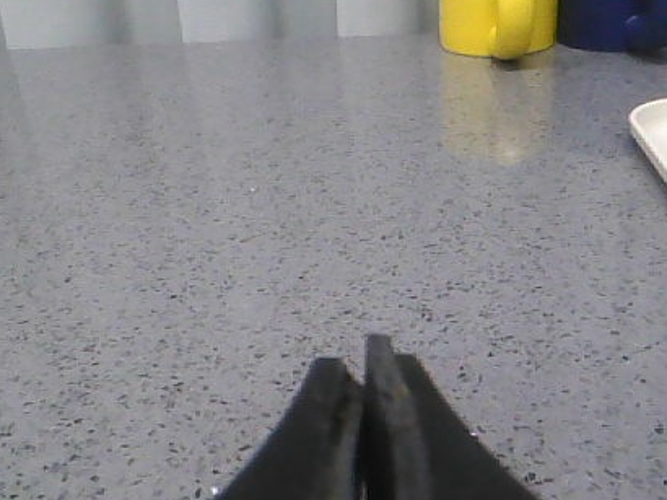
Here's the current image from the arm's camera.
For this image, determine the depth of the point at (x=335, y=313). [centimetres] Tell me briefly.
Depth: 28.0cm.
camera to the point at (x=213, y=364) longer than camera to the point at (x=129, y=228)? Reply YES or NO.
NO
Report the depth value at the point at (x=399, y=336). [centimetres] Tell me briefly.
Approximately 26.5cm.
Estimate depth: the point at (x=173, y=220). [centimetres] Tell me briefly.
36.0cm or so.
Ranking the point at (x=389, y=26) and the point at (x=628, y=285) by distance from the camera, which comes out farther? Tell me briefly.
I think the point at (x=389, y=26).
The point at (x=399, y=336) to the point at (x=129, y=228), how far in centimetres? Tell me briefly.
Straight line: 15.0cm.
